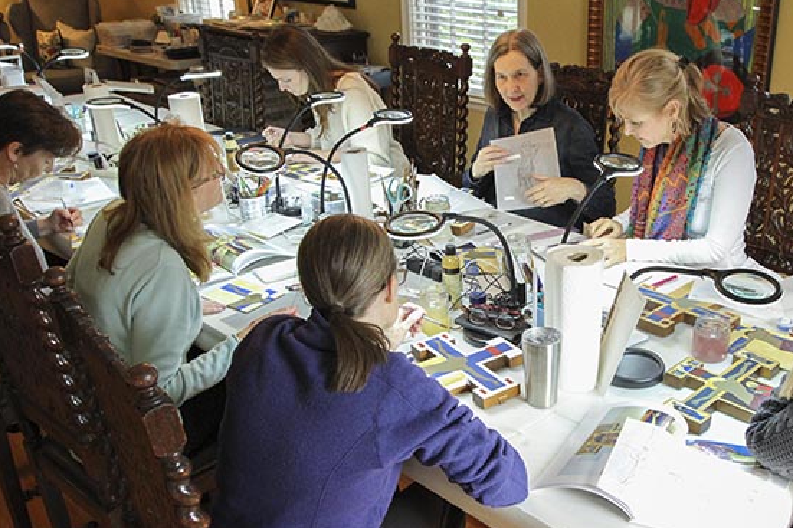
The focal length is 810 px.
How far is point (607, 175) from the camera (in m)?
1.824
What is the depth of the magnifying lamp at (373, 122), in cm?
221.1
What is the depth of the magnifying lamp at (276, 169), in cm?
223.0
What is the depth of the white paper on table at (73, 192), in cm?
282.8
